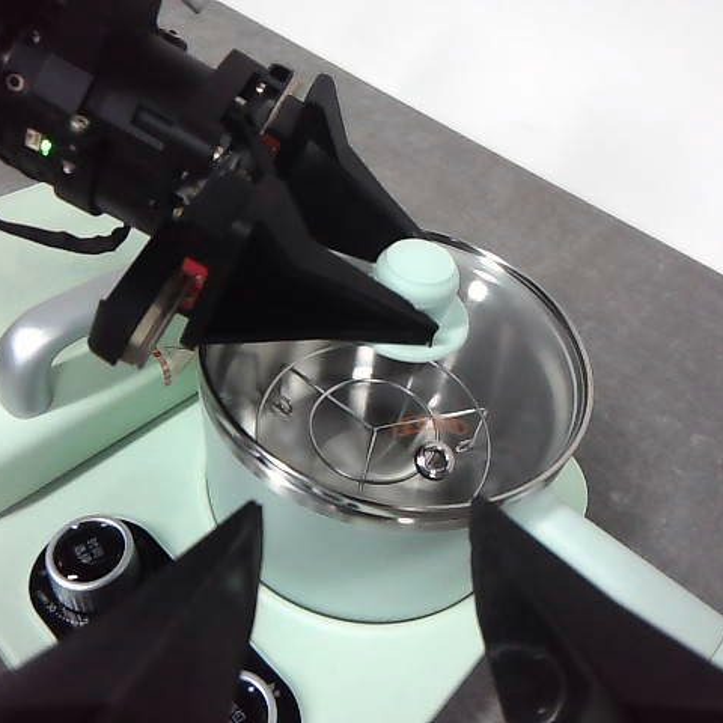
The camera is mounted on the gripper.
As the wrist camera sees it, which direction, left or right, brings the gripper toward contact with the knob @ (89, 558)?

left

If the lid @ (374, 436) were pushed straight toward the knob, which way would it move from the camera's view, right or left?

left

